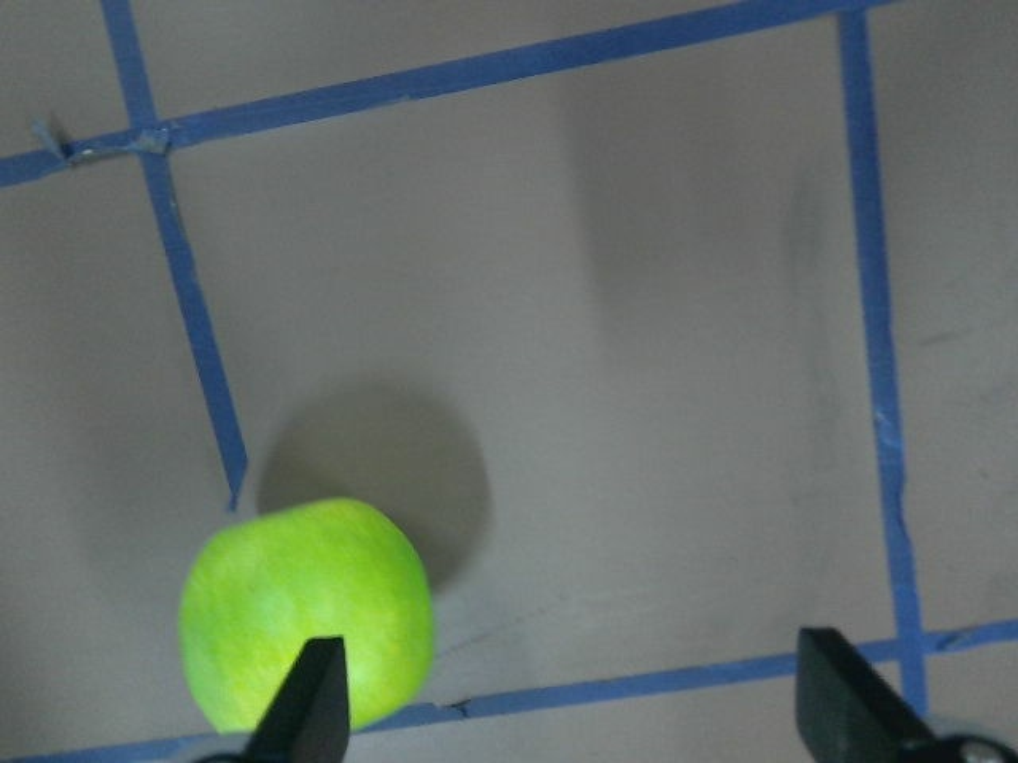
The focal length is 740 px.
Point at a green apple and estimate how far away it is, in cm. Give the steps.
Pixel: (323, 568)
Opposite edges: (180, 619), (429, 610)
Size in pixels = √((429 − 180)² + (619 − 610)²) = 249 px
True size ≈ 8.1 cm
Distance from the camera = focal length × true size / size in pixels = 740 × 8.1 / 249 = 24.1 cm
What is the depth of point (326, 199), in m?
0.256
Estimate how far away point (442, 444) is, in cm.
27.5
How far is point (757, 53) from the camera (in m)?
0.241
